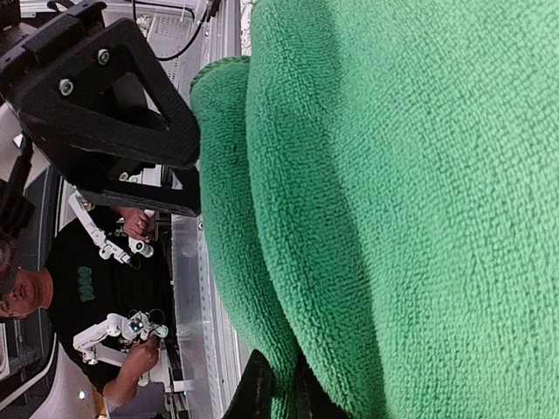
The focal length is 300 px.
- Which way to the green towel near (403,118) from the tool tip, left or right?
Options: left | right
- right
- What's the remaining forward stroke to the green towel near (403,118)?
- 0.012 m
